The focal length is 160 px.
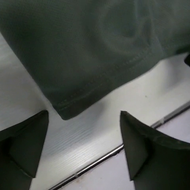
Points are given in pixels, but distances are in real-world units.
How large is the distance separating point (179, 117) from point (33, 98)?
0.25 meters

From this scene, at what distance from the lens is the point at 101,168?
9.63 inches

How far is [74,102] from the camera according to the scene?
0.469 feet

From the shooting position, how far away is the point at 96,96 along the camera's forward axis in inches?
5.80

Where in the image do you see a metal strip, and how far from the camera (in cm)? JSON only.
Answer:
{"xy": [100, 159], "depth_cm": 23.4}

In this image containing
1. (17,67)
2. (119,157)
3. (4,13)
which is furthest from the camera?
(119,157)

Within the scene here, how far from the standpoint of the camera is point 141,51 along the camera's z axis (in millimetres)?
145

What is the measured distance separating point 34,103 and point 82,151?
0.10 metres

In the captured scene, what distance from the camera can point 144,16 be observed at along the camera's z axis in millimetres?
138

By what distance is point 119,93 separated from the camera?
182mm

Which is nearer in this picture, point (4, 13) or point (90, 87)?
point (4, 13)

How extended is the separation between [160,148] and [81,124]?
123 millimetres

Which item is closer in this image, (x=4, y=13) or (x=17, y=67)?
(x=4, y=13)

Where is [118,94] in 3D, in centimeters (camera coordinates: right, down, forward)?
(2.7, 0.0, 18.2)

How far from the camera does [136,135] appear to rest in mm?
96

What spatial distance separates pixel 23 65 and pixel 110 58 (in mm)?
72

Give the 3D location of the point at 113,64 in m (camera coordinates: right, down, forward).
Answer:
(0.017, -0.028, 0.142)

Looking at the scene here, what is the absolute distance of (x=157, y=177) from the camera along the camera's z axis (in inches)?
2.73
